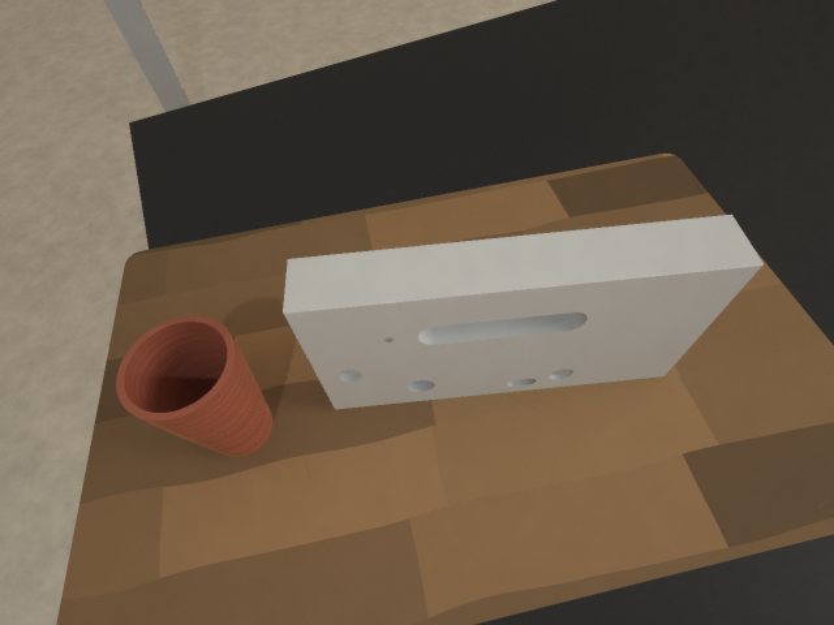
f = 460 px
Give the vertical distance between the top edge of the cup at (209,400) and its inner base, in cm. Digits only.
8.4
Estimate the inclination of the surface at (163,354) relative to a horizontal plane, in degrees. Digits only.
85
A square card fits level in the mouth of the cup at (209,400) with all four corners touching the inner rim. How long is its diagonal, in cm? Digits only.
5.0
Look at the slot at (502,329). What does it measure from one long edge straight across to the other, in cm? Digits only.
1.8
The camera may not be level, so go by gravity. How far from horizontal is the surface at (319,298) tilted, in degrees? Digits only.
0
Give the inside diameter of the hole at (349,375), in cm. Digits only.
1.5
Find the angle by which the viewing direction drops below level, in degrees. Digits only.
56
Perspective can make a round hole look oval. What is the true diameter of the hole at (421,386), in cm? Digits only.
1.7
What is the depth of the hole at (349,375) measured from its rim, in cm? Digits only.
0.5
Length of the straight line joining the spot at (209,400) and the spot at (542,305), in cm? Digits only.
16.3
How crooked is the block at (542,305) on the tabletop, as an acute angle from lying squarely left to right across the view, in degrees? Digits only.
5
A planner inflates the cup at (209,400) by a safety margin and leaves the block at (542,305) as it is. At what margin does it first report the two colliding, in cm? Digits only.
3.1
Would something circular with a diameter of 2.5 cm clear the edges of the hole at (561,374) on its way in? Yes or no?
No
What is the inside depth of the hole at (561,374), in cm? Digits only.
0.3
